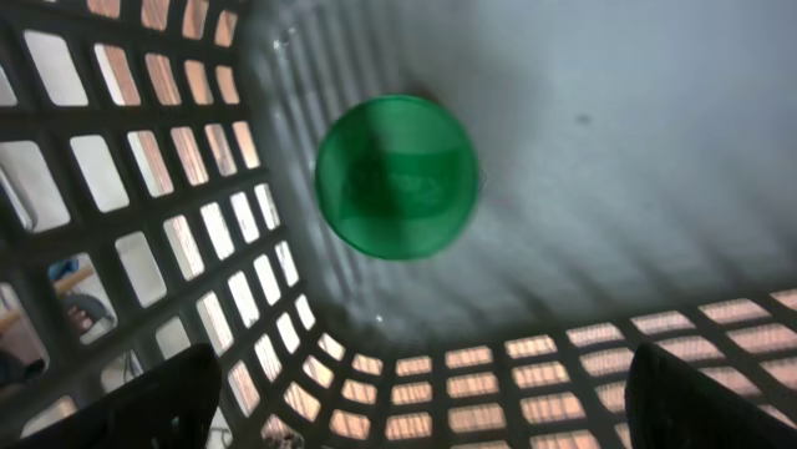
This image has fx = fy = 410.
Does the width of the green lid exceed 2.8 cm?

Yes.

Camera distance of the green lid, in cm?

Close to 15 cm.

